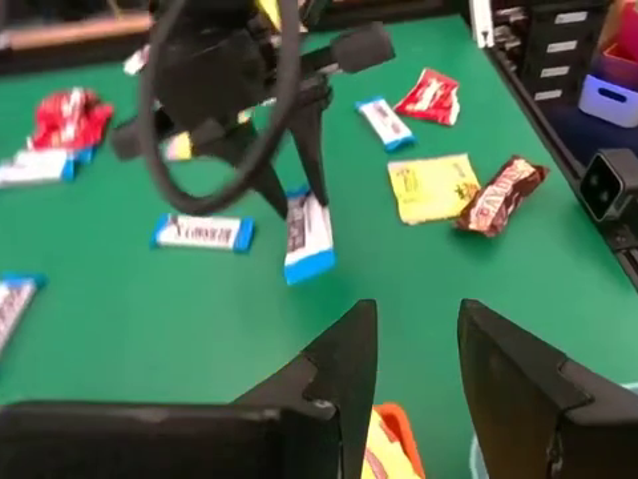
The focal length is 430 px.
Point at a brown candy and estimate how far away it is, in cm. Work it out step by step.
Position in the image: (484, 217)
Endpoints: (486, 184), (515, 208)
Span in pixels = √((515 - 486)² + (208 - 184)²) = 38 px
Physical span ≈ 3.1 cm
Depth = focal length × physical span / span in pixels = 430 × 3.1 / 38 = 35.1 cm
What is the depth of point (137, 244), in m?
0.385
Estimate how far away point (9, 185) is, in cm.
45.5
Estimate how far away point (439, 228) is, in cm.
36.8
